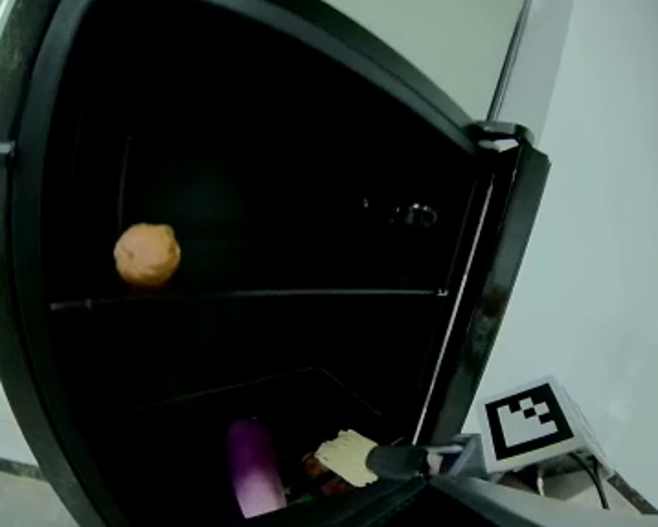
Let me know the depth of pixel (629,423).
0.418 m.
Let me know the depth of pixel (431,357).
0.302 m.
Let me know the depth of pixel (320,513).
0.065 m.
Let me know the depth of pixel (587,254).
0.696 m.
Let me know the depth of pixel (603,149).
0.662 m.
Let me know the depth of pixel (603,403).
0.525 m.
